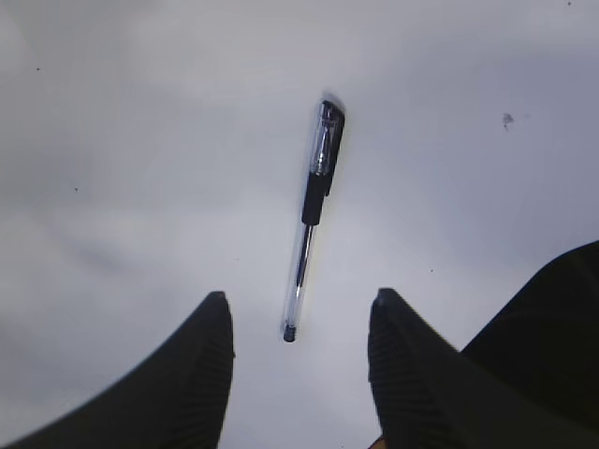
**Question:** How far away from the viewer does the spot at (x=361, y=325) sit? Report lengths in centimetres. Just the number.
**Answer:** 29

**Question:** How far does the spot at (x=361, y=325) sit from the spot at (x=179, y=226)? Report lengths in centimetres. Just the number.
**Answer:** 13

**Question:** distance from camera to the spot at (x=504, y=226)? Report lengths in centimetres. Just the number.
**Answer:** 26

